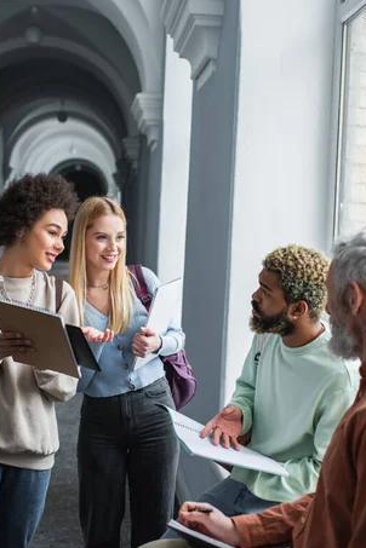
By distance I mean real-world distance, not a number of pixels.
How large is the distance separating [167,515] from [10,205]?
1362 mm

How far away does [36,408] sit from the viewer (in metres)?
2.89

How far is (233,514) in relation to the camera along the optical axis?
276 centimetres

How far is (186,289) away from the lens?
5932 mm

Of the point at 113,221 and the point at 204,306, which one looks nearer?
the point at 113,221

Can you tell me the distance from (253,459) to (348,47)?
2.10 metres

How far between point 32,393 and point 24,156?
27.3m

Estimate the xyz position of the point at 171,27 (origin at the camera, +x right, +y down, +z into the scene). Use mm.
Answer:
(-67, -1450, 5222)

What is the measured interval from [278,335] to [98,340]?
0.68 m

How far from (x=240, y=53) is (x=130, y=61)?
402 inches

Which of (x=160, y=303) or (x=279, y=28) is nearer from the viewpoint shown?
(x=160, y=303)

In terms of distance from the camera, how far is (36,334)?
2.63m

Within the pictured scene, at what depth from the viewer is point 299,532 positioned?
225cm

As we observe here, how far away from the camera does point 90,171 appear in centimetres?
4610

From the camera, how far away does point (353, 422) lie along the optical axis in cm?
188

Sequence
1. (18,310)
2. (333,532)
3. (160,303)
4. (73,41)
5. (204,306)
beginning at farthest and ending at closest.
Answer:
(73,41) → (204,306) → (160,303) → (18,310) → (333,532)

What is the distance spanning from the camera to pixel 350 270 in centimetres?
204

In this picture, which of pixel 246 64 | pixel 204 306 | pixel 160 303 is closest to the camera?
pixel 160 303

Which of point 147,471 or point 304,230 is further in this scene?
point 304,230

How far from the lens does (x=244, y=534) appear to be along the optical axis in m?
2.42

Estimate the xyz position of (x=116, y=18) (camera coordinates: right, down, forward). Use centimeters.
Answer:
(-75, -290, 1009)

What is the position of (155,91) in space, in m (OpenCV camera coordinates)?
(-0.27, -1.83, 8.94)

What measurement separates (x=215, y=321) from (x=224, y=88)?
1.17m
